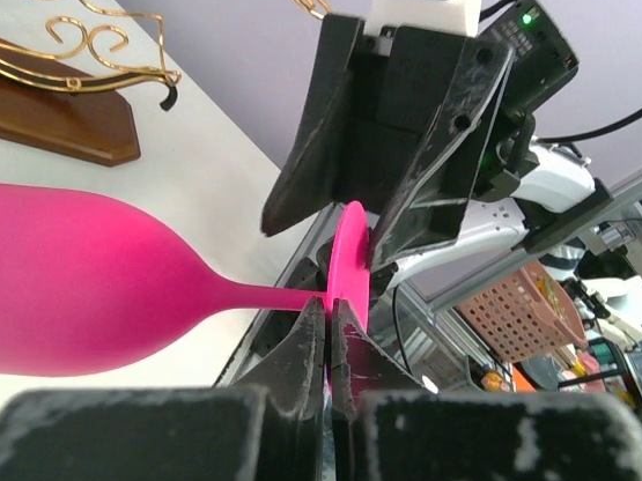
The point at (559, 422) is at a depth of thirty-one millimetres.
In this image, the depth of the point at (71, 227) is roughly one hundred sixty-one millimetres.
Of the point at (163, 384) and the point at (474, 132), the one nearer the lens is the point at (474, 132).
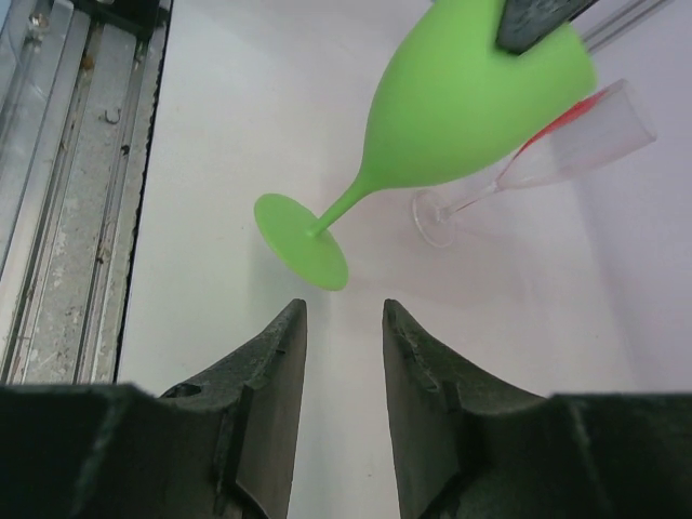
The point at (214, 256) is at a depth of two hundred ninety-three millimetres.
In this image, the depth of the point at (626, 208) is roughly seven hundred twenty-two millimetres.
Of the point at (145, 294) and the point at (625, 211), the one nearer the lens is the point at (145, 294).
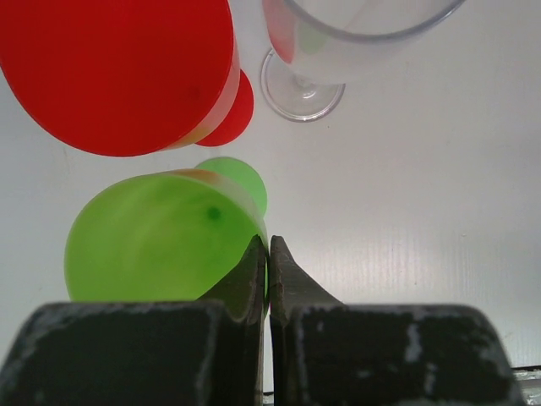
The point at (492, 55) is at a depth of two hundred sixty-nine millimetres.
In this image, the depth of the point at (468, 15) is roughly two hundred sixty-four millimetres.
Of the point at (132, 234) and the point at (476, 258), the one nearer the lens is the point at (132, 234).
